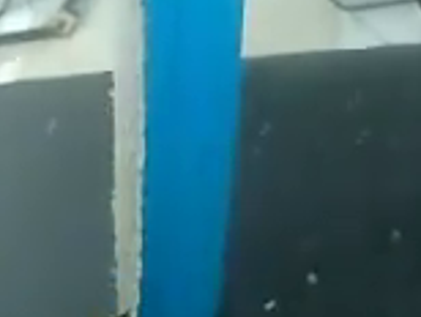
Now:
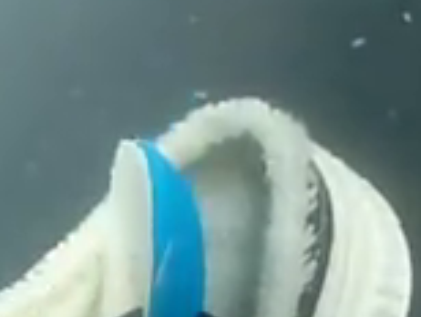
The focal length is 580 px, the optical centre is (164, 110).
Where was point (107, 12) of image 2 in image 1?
[24, 265]
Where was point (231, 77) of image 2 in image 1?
out of view
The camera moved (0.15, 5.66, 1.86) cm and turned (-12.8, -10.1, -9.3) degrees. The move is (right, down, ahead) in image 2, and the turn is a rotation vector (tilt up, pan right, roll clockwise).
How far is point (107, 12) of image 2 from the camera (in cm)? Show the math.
Same point in image 1: (24, 265)
Lens distortion: too large to triangulate
Depth ~ 29.5 cm
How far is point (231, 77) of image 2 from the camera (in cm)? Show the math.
Same point in image 1: out of view, so can't triangulate
Depth ~ 21.8 cm
